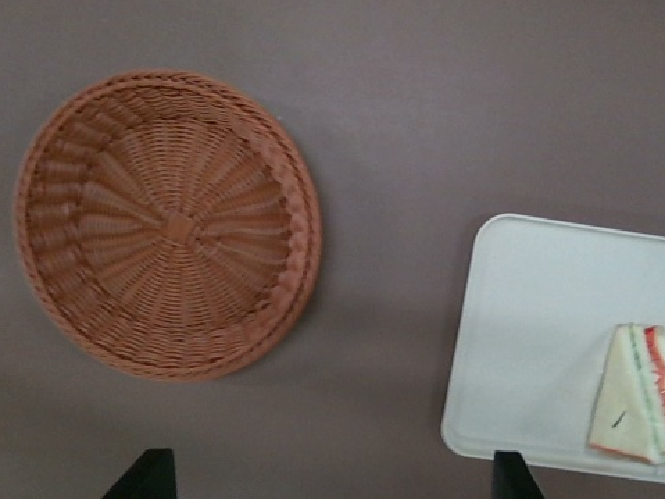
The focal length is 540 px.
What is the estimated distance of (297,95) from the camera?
1.802ft

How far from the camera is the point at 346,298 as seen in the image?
1.859ft

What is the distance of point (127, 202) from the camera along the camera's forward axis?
22.26 inches

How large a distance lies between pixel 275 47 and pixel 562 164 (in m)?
0.309

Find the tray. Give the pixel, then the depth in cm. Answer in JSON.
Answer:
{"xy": [540, 360], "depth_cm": 55.4}

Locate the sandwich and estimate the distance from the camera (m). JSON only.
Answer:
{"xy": [640, 396], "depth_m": 0.491}

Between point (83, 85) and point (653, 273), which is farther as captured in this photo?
point (83, 85)

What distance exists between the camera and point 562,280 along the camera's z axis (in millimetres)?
543

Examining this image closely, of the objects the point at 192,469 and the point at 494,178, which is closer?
the point at 494,178

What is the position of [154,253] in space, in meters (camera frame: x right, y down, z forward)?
(-0.180, 0.005, 0.566)

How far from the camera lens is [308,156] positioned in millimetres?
554

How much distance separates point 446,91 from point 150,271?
350 mm

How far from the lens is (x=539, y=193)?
537mm

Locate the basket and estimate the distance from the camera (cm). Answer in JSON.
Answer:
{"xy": [167, 221], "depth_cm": 56.1}

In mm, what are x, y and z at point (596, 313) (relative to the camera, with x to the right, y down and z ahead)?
(279, 67, 543)

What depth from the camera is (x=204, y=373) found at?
532 millimetres

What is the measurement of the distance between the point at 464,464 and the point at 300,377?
0.679 ft

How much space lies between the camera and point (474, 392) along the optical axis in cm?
56.4

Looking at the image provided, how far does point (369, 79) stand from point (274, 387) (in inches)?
13.19
